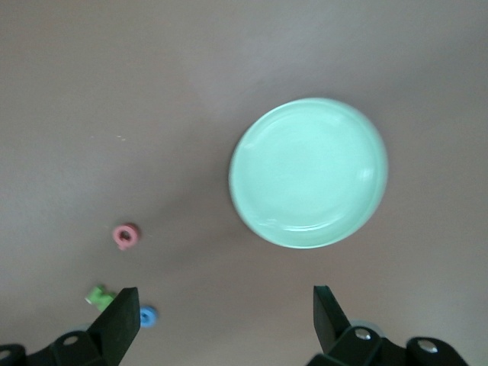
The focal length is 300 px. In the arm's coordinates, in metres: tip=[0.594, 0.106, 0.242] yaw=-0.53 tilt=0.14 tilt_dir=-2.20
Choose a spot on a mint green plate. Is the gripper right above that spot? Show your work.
Mint green plate: pixel (309, 172)
Going straight down, the gripper lands at: (237, 186)
Gap right in the image ≈ 0.096 m
Gap up in the image ≈ 0.014 m
Image right, in the arm's axes = (cos(yaw), sin(yaw)) = (cos(-0.53), sin(-0.53)) = (0.863, -0.506)
Image up, in the arm's axes = (-sin(yaw), cos(yaw)) = (0.506, 0.863)
Move = gap right · image right + gap up · image up = 0.096 · (0.863, -0.506) + 0.014 · (0.506, 0.863) = (0.090, -0.036) m
Target = tip + move = (0.594, 0.106) + (0.090, -0.036) = (0.684, 0.070) m
Distance to move = √(0.090² + (-0.036)²) = 0.097 m
Lined up (within 0.02 m)? 0.097 ≥ 0.02, so no
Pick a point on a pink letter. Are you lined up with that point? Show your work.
Pink letter: pixel (126, 235)
Going straight down, the gripper lands at: (237, 186)
Gap right in the image ≈ -0.163 m
Gap up in the image ≈ -0.078 m
Image right, in the arm's axes = (cos(yaw), sin(yaw)) = (cos(-0.53), sin(-0.53)) = (0.863, -0.506)
Image up, in the arm's axes = (-sin(yaw), cos(yaw)) = (0.506, 0.863)
Move = gap right · image right + gap up · image up = -0.163 · (0.863, -0.506) + (-0.078) · (0.506, 0.863) = (-0.180, 0.015) m
Target = tip + move = (0.594, 0.106) + (-0.180, 0.015) = (0.414, 0.121) m
Distance to move = √((-0.180)² + 0.015²) = 0.181 m
Lined up (within 0.02 m)? 0.181 ≥ 0.02, so no
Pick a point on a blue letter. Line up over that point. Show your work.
Blue letter: pixel (147, 316)
Going straight down, the gripper lands at: (237, 186)
Gap right in the image ≈ -0.144 m
Gap up in the image ≈ -0.212 m
Image right, in the arm's axes = (cos(yaw), sin(yaw)) = (cos(-0.53), sin(-0.53)) = (0.863, -0.506)
Image up, in the arm's axes = (-sin(yaw), cos(yaw)) = (0.506, 0.863)
Move = gap right · image right + gap up · image up = -0.144 · (0.863, -0.506) + (-0.212) · (0.506, 0.863) = (-0.232, -0.110) m
Target = tip + move = (0.594, 0.106) + (-0.232, -0.110) = (0.362, -0.004) m
Distance to move = √((-0.232)² + (-0.110)²) = 0.257 m
Lined up before the move (within 0.02 m)? 0.257 ≥ 0.02, so no
